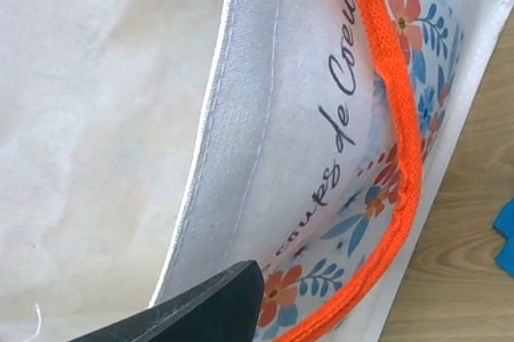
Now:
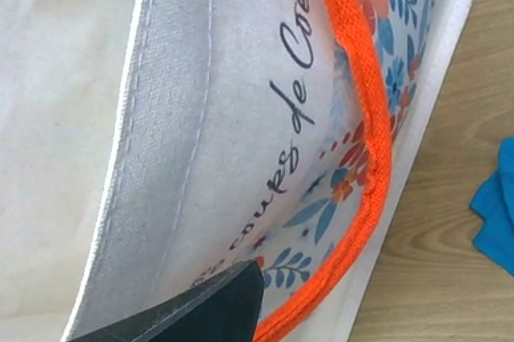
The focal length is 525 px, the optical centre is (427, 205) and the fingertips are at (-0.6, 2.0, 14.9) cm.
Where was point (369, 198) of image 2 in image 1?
[400, 214]
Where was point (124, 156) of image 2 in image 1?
[201, 166]
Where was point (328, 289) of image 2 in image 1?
[357, 300]
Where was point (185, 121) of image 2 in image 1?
[250, 139]
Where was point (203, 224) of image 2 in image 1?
[258, 229]
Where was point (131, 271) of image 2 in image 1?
[199, 266]
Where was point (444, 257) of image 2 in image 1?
[467, 274]
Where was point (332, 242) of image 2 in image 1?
[363, 255]
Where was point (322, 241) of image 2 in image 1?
[355, 254]
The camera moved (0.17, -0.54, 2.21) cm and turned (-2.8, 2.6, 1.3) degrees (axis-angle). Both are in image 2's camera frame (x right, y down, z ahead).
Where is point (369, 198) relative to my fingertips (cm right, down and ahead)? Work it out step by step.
Match in image 1: (400, 214)
Lens distortion: small
Without the rotation = (400, 214) rotated by (2.8, -2.6, -1.3) degrees = (376, 189)
Shift in y = 189 - 198 = -9 px, too small to triangulate
Depth by eye ≈ 25.9 cm
Right of the camera = (x - centre x) · depth / focal length = (369 - 427) · 25.9 / 525 = -2.9 cm
Down from the camera = (y - centre y) · depth / focal length = (198 - 205) · 25.9 / 525 = -0.3 cm
Offset = (right, down, depth) - fingertips = (-2.9, -0.3, 25.9) - (-0.6, 2.0, 14.9) = (-2.3, -2.3, 11.0) cm
Would the fingertips close on that exact spot? no
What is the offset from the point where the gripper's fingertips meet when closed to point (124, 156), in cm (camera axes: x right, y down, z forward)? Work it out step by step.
Match in image 1: (201, 166)
Lens distortion: small
Without the rotation = (201, 166) rotated by (2.8, -2.6, -1.3) degrees = (170, 145)
Shift in x = 170 - 124 = 46 px
Pixels from centre = 170 - 427 = -257 px
Depth = (focal length · move right - pixels from centre · move ahead) / shift = (525 · 0.17 - (-257) · 2.21) / 46 = (89.25 - (-567.97)) / 46 = 657.22 / 46 = 14.3 cm
Right of the camera = (x - centre x) · depth / focal length = (124 - 427) · 14.3 / 525 = -8.3 cm
Down from the camera = (y - centre y) · depth / focal length = (156 - 205) · 14.3 / 525 = -1.3 cm
Offset = (right, down, depth) - fingertips = (-8.3, -1.3, 14.3) - (-0.6, 2.0, 14.9) = (-7.7, -3.3, -0.6) cm
Would the fingertips close on that exact spot? no
